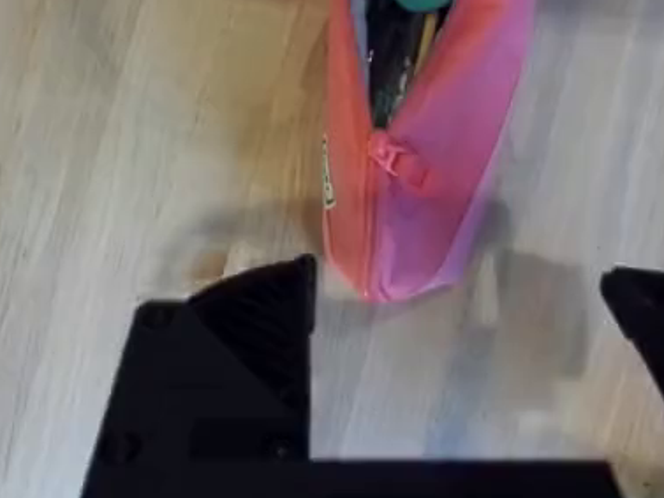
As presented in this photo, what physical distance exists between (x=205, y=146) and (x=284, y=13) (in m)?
0.092

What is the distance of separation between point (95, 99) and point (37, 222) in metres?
0.081

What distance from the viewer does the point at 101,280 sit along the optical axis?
1.224 ft

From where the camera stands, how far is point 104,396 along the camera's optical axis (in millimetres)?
370

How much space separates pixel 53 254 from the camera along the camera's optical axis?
37.4cm

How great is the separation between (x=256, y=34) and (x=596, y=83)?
0.199 meters

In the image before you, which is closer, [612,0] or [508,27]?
[508,27]

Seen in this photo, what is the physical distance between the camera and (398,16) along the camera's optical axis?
1.120 ft

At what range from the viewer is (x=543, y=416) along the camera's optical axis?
0.363 metres

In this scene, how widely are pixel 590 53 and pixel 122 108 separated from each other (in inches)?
10.80

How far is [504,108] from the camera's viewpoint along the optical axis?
334mm

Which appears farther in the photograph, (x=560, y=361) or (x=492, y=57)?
(x=560, y=361)

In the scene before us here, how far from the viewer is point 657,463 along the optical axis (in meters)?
0.361

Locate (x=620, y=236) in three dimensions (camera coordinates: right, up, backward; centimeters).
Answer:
(16.3, 0.7, -36.6)

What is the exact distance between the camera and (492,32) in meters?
0.299

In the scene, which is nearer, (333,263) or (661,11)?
(333,263)

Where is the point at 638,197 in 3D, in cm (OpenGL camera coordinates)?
(17.3, 2.9, -36.7)

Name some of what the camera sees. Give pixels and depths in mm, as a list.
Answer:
- bag (437, 125): 297 mm
